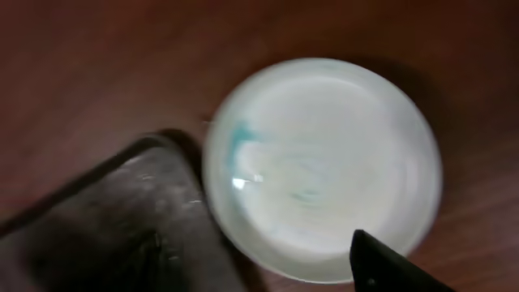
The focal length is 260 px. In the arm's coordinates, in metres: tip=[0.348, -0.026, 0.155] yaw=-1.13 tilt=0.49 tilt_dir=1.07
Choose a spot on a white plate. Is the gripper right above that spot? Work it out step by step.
White plate: pixel (323, 169)
Spot straight below the gripper: (308, 177)
Error right in the picture ≈ 0.014 m
Error up in the picture ≈ 0.009 m
Picture right, in the arm's axes = (cos(yaw), sin(yaw)) = (cos(-1.13), sin(-1.13)) = (0.427, -0.904)
Picture up, in the arm's axes = (-sin(yaw), cos(yaw)) = (0.904, 0.427)
Move = error right × picture right + error up × picture up = 0.014 × (0.427, -0.904) + 0.009 × (0.904, 0.427) = (0.014, -0.009) m
Goal = tip + move = (0.348, -0.026) + (0.014, -0.009) = (0.362, -0.035) m
Distance to move = √(0.014² + (-0.009)²) = 0.017 m
Lined up (within 0.02 m)? 0.017 < 0.02, so yes
